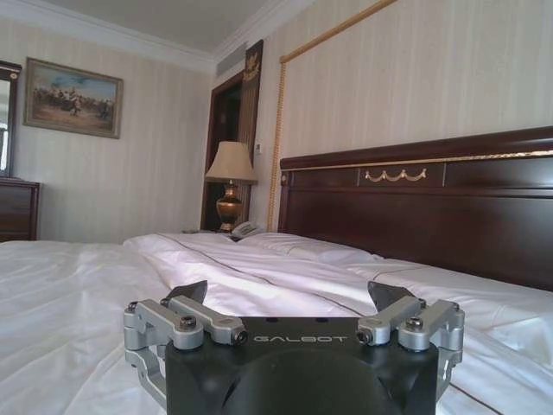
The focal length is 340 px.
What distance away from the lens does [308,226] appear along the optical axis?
6.978ft

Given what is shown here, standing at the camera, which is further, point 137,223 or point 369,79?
point 137,223

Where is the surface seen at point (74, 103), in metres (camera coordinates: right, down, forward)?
(-1.875, -1.022, 3.192)

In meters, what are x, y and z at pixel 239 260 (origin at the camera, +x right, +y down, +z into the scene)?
(-0.097, 0.151, 1.023)

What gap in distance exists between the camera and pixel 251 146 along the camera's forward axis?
291.3 centimetres

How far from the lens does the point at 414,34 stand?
1.588 metres

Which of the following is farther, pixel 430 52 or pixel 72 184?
pixel 72 184

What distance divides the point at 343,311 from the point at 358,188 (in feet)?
4.172

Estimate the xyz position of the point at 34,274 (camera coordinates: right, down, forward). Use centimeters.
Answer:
(-66.5, 17.9, 94.2)

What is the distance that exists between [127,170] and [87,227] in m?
0.686

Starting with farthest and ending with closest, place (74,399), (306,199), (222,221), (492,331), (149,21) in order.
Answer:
(149,21) > (222,221) > (306,199) > (492,331) > (74,399)

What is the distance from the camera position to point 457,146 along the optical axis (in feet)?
4.315

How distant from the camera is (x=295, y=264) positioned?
0.957m

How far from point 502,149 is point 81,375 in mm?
1366

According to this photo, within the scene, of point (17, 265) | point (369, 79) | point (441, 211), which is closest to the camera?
point (17, 265)

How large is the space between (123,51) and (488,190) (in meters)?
3.505

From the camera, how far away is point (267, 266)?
0.924 m

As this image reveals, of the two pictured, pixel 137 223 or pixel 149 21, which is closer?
pixel 149 21

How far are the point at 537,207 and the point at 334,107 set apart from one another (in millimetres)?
1222

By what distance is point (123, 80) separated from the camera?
11.153 ft

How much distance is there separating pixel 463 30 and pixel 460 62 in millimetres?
132

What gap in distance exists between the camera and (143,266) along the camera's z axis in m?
1.125

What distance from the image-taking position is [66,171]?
10.521ft
